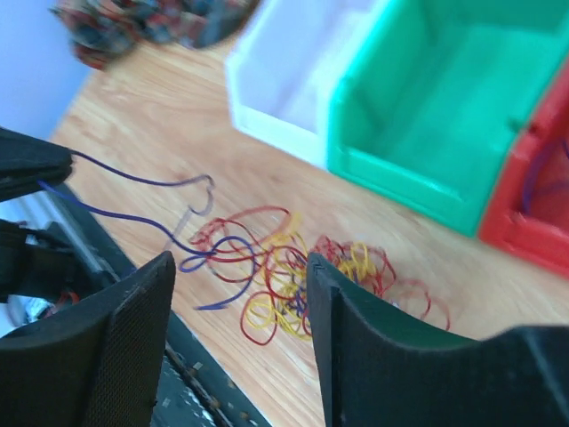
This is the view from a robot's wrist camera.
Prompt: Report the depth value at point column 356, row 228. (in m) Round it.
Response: 0.33 m

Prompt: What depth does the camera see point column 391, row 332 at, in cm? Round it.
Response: 7 cm

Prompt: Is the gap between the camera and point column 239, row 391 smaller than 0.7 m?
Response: yes

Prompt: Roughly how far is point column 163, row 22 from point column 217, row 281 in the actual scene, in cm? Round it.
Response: 37 cm

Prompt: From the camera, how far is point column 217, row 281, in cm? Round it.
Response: 38 cm

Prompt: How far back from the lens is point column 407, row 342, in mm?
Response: 65 mm

